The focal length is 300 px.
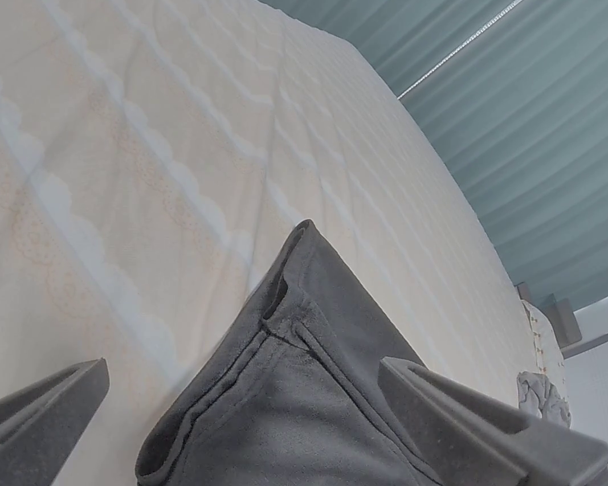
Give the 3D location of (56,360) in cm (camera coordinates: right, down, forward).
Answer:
(-9.1, 4.7, 8.3)

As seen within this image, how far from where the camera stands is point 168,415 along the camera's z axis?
0.101 metres

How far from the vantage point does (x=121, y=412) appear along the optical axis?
94mm

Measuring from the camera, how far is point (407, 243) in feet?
1.323

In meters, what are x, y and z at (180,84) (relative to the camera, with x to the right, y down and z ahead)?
(-0.096, -0.130, 0.205)

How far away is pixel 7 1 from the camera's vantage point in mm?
98

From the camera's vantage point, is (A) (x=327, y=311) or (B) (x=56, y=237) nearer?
(B) (x=56, y=237)

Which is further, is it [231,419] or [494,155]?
[494,155]

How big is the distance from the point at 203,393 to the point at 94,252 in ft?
0.262

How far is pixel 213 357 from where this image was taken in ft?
0.423

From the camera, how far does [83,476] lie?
7.3cm

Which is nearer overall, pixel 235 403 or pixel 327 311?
pixel 235 403

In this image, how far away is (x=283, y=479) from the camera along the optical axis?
0.127 meters

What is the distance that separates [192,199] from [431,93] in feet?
5.107

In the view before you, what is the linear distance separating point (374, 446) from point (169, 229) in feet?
0.638

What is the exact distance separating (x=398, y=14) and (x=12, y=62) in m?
1.642

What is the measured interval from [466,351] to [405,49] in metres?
1.431

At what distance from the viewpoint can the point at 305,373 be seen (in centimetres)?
16.7

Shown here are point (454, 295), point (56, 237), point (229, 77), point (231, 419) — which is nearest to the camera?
point (56, 237)

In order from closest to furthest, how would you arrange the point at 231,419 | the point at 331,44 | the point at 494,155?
1. the point at 231,419
2. the point at 331,44
3. the point at 494,155

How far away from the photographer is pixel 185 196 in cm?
16.3

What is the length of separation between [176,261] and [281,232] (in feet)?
0.294

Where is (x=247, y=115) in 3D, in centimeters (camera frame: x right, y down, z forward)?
(-4.9, -11.7, 25.1)
